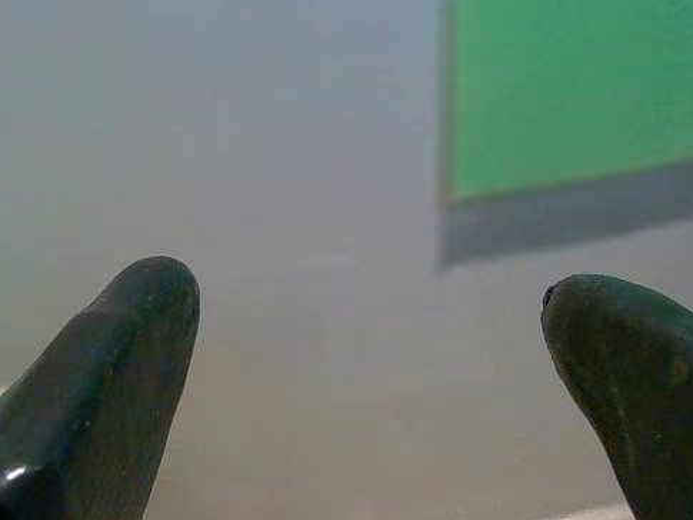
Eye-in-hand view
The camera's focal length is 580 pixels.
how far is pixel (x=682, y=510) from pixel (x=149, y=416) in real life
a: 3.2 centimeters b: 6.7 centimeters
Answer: b
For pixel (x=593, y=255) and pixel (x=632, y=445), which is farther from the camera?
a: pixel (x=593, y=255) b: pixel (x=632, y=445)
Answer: a
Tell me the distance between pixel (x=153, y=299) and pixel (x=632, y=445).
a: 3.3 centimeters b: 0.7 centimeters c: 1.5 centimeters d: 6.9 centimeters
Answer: d
